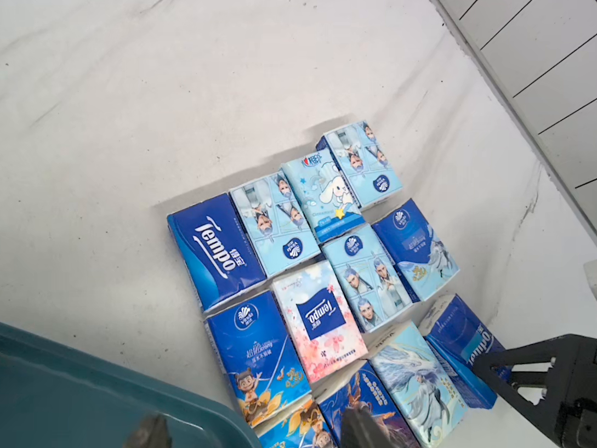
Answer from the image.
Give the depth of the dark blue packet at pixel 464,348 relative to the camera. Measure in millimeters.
318 mm

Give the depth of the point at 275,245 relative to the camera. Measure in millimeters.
287 mm

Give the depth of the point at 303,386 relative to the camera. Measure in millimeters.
261 mm

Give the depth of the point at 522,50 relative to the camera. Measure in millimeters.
509 mm

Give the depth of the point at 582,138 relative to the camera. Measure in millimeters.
501 mm

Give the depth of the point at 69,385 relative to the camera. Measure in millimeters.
227 mm

